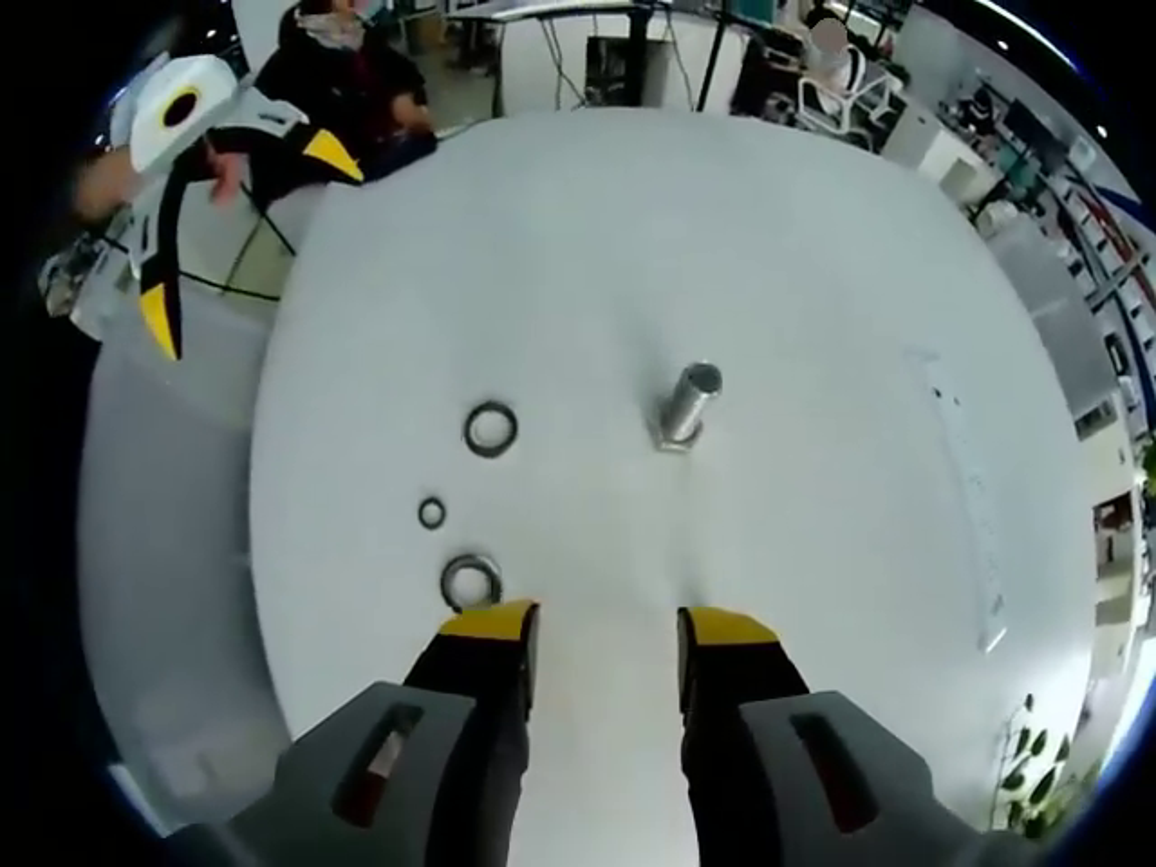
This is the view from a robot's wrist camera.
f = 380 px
Width-wise, the dark large washer seen at column 488, row 427 comes in at 34 mm.
Ranking the shiny large washer seen at column 470, row 584 and the dark large washer seen at column 488, row 427 by depth, the farther comes out as the dark large washer.
Between the dark large washer seen at column 488, row 427 and the large upright bolt seen at column 687, row 405, the distance is 114 mm.
Comparing how far the large upright bolt and the small washer seen at column 430, row 515 are from the camera, the farther is the small washer.
